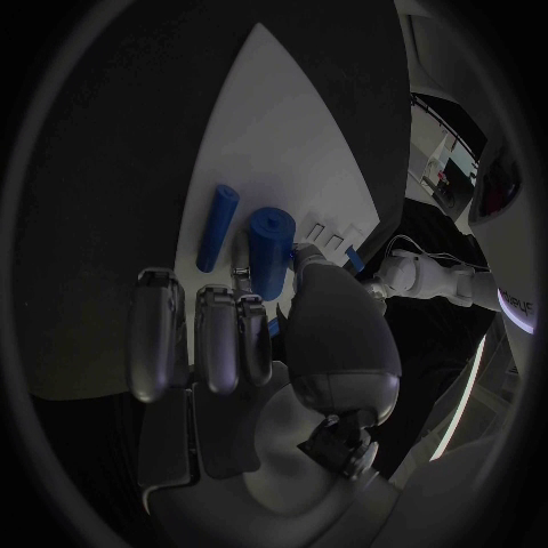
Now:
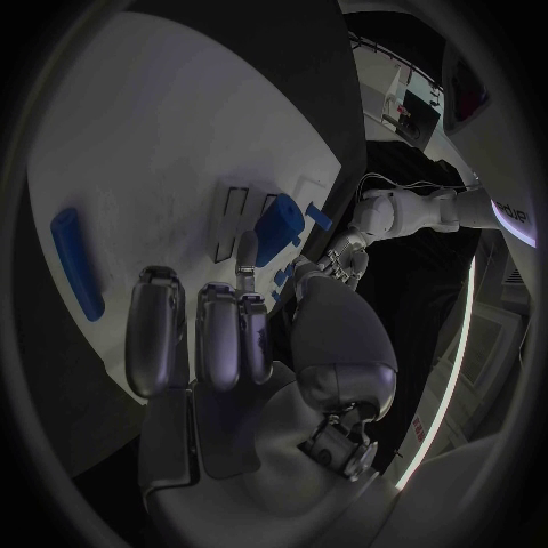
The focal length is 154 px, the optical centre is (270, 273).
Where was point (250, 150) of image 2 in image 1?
[331, 199]
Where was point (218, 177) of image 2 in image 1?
[309, 210]
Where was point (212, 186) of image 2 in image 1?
[304, 215]
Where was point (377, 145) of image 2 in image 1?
[413, 204]
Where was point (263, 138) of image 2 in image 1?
[339, 193]
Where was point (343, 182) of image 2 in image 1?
[377, 233]
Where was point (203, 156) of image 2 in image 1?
[307, 195]
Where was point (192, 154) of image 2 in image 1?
[303, 191]
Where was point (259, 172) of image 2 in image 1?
[330, 215]
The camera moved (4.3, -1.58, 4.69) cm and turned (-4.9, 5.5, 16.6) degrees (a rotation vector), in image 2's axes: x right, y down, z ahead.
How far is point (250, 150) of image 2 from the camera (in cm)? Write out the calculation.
Match in image 1: (331, 199)
Lens distortion: too large to triangulate
Depth ≈ 10.2 cm
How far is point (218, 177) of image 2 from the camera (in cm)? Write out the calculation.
Match in image 1: (309, 210)
Lens distortion: too large to triangulate
Depth ≈ 9.5 cm
